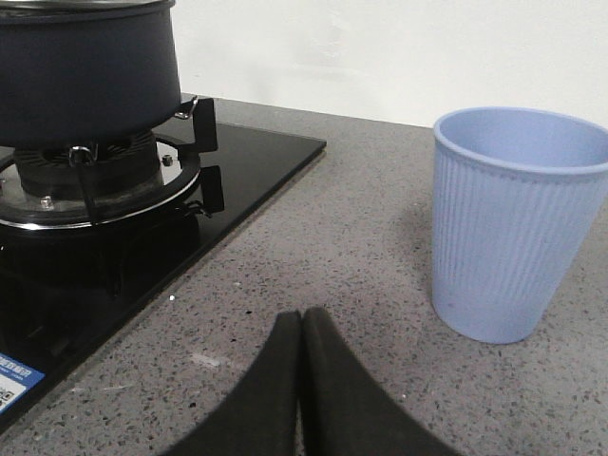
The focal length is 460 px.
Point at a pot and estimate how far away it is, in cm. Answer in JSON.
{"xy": [89, 66], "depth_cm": 29.3}
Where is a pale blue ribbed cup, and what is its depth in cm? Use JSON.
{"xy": [520, 190], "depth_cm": 19.0}
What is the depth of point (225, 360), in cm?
23.7
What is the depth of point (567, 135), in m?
0.235
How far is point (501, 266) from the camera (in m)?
0.214
